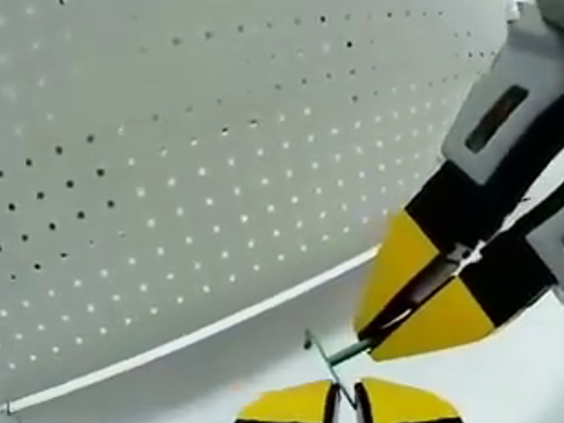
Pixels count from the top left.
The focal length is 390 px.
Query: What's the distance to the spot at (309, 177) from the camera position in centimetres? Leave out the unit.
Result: 35.4
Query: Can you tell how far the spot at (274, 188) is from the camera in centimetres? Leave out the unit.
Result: 34.1
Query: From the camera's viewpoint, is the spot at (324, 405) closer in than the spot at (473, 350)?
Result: yes
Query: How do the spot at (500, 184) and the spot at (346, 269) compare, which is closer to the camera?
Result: spot at (500, 184)
